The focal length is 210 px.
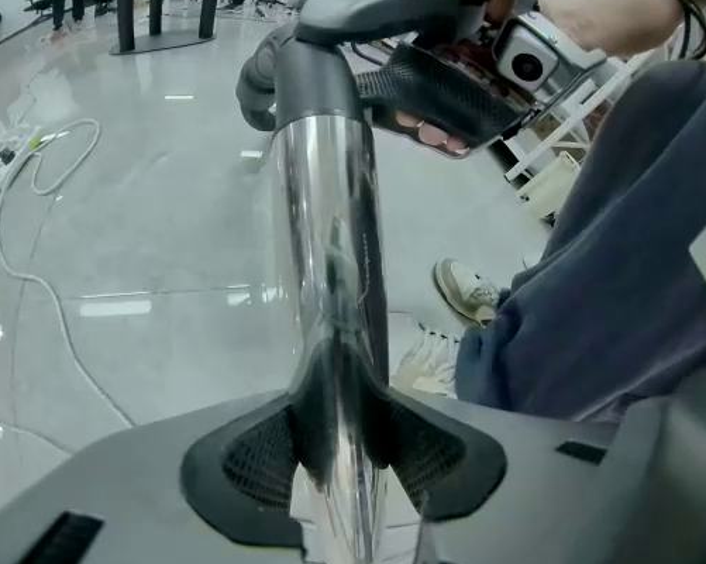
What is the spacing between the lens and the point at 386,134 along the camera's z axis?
1.967ft

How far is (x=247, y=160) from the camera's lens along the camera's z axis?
13.33 inches

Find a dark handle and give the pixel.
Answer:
(362, 10)

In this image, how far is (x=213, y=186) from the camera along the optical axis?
289 millimetres

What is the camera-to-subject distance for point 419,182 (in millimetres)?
536

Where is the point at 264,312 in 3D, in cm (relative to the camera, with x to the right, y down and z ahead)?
(-11.2, 3.8, 25.5)

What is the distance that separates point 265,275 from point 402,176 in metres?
0.429

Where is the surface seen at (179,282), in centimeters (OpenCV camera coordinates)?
(-21.6, 0.0, 22.1)

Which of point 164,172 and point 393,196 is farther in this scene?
point 393,196

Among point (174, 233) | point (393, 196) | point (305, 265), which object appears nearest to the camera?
point (305, 265)

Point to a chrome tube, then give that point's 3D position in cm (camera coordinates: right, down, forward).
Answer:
(330, 279), at (-0.8, -0.1, 7.7)

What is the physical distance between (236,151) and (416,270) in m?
0.409

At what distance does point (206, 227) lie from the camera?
0.261m

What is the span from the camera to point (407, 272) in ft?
1.235

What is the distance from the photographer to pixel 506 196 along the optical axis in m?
0.886

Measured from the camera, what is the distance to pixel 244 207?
0.299m

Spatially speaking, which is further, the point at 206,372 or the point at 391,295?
the point at 391,295

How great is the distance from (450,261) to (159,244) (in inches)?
18.45

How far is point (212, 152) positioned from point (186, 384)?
15.13 inches
